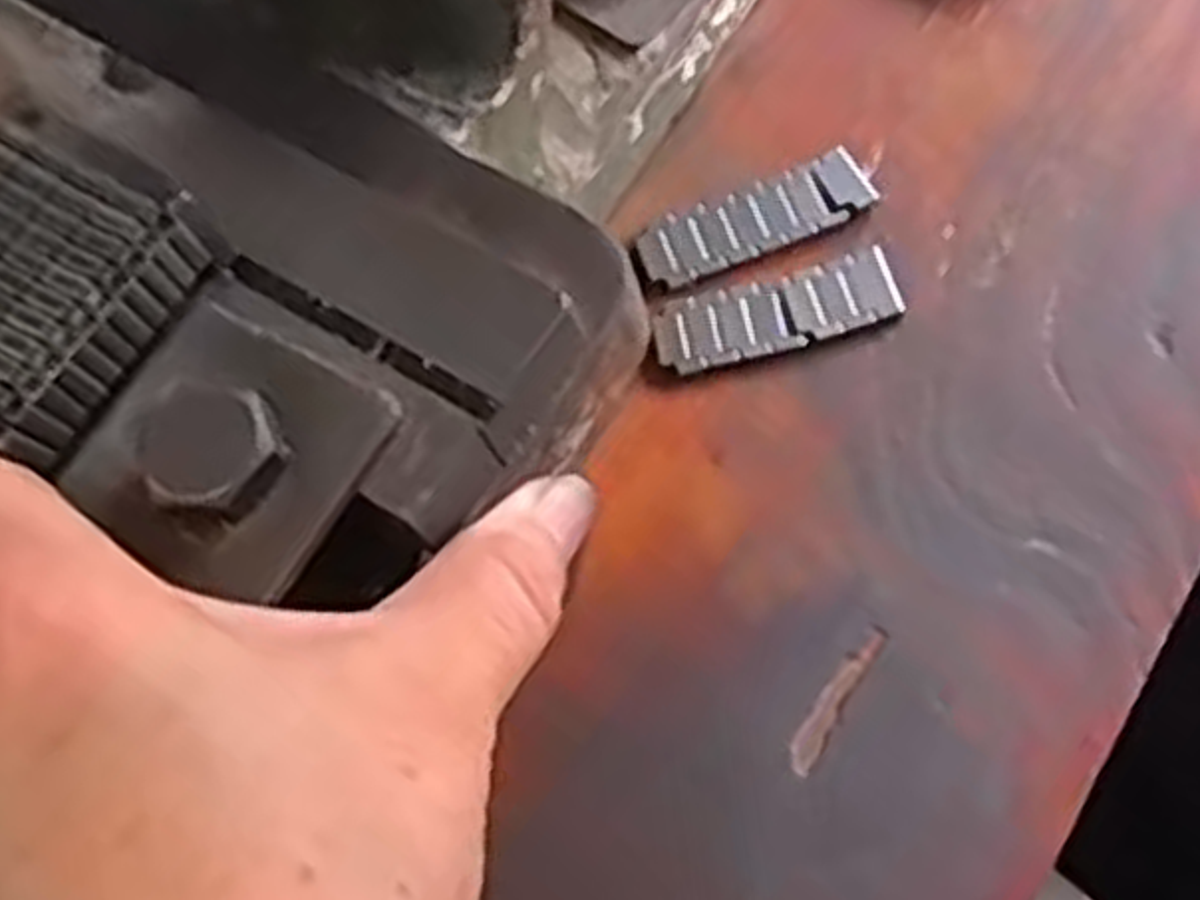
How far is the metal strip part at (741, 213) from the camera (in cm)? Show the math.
Edges: (635, 269), (871, 175)
True span: about 5.8 cm
Span in pixels = sqrt((871 - 635)^2 + (269 - 175)^2) = 254 px
Focal length: about 1440 px
Depth = focal length * true span / span in pixels = 1440 * 5.8 / 254 = 32.9 cm
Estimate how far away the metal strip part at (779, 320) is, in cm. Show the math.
Edges: (651, 350), (898, 280)
True span: about 5.7 cm
Span in pixels = sqrt((898 - 651)^2 + (350 - 280)^2) = 257 px
Depth = focal length * true span / span in pixels = 1440 * 5.7 / 257 = 31.9 cm
